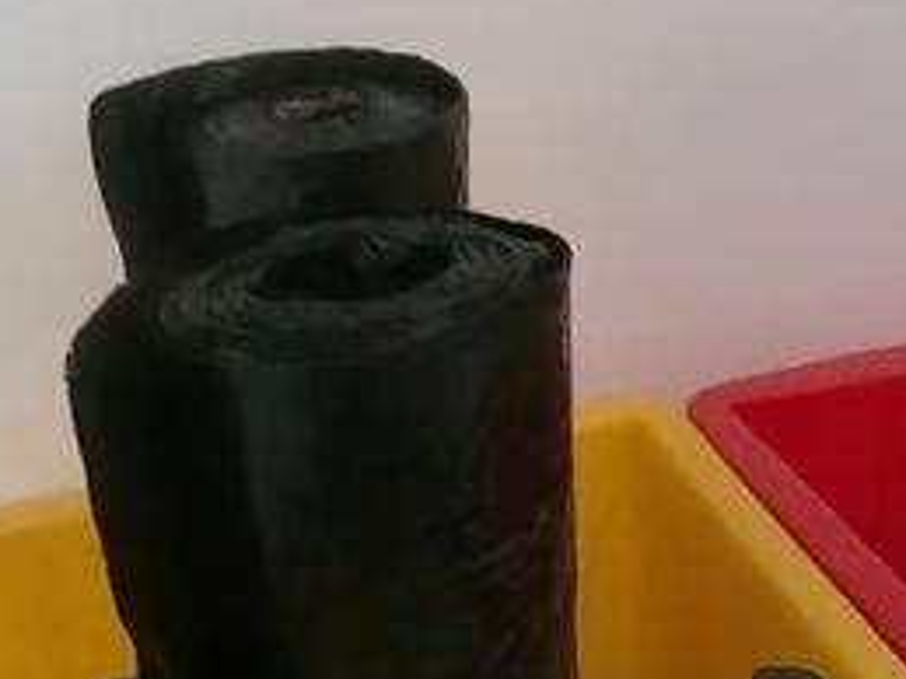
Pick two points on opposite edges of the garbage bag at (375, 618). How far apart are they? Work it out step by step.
True size: about 5.4 cm
Opposite edges: (128, 623), (572, 615)
Size in the image = sqrt((572 - 128)^2 + (623 - 615)^2) = 444 px
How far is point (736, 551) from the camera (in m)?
0.28
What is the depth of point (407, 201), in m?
0.20
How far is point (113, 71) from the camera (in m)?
0.29
